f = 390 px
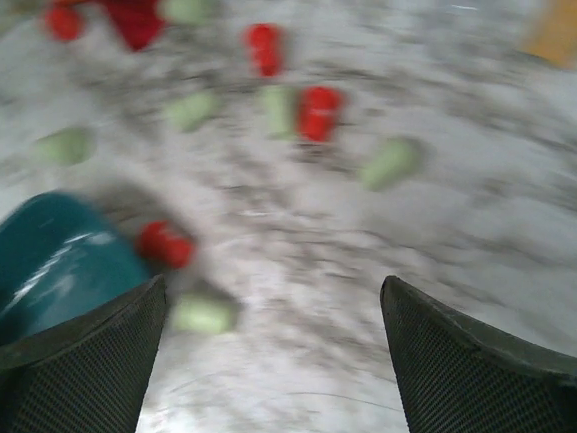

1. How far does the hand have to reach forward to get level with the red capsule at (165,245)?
13.3 cm.
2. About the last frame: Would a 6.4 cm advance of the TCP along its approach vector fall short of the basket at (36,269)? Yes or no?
Yes.
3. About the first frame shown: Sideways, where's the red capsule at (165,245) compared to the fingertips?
Left 9.2 cm.
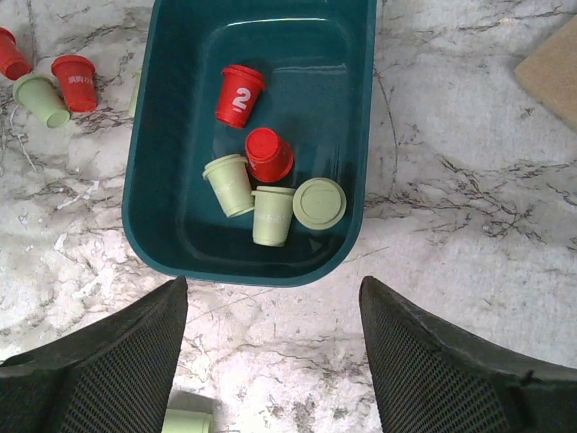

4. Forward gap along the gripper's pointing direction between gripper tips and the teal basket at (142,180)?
13.5 cm.
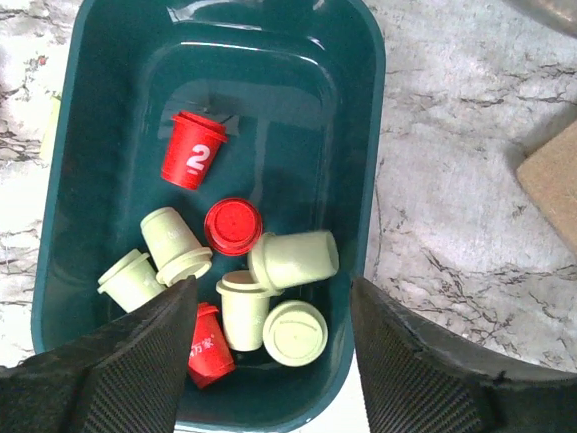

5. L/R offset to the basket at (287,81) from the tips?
Right 1.1 cm.
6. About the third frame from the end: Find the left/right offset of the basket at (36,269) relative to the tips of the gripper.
Left 22.8 cm.
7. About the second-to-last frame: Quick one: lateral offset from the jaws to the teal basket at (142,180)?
Left 9.4 cm.
